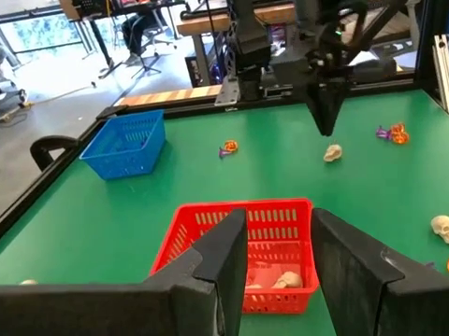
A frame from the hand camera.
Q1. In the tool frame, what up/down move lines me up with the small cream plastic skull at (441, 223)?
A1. Down by 11.0 cm.

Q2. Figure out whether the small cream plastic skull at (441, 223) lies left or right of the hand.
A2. Right.

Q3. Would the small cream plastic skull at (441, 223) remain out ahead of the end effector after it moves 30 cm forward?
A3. No.

